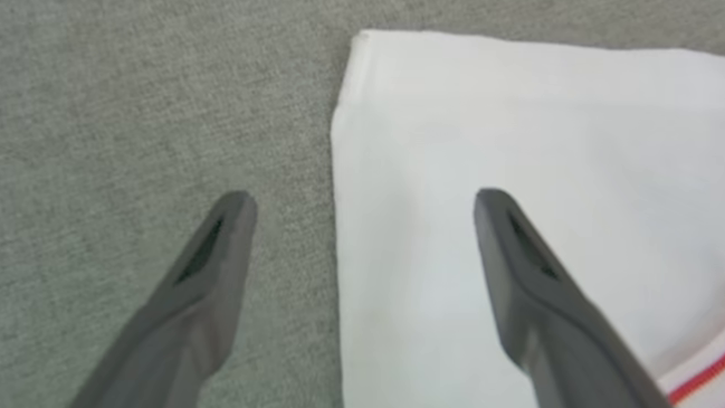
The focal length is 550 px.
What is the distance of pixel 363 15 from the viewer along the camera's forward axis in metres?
0.155

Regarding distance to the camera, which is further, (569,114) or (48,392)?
(569,114)

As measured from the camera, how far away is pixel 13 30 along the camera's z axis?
140 millimetres

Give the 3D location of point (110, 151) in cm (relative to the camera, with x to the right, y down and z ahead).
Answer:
(-6.3, -1.3, 13.6)

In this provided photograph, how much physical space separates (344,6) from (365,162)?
0.048 m

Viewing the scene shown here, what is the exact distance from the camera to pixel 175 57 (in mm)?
144

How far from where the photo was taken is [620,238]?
0.148 meters

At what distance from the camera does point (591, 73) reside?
0.520 feet

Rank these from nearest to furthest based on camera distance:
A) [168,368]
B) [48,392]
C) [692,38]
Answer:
[168,368], [48,392], [692,38]

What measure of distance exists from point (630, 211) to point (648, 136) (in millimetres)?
23

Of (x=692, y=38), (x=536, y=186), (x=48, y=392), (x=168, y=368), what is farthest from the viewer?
(x=692, y=38)

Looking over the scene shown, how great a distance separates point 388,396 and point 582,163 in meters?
0.077

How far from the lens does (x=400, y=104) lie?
148 mm

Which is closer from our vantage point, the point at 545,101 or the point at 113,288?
the point at 113,288

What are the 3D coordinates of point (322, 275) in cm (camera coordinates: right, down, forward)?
(-1.0, 1.7, 13.8)

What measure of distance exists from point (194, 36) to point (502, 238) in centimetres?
10.1

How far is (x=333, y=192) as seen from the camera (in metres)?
0.142

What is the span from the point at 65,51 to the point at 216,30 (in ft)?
0.129

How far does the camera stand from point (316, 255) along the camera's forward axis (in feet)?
0.456

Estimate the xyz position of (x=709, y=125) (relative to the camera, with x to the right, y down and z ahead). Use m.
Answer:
(0.098, -0.022, 0.158)

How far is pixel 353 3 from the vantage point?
0.156 metres

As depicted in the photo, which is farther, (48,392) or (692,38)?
(692,38)
